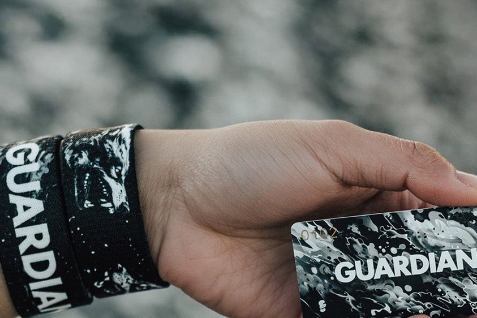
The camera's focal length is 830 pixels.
The range from the camera to the card at column 416, row 265 is 291 mm.
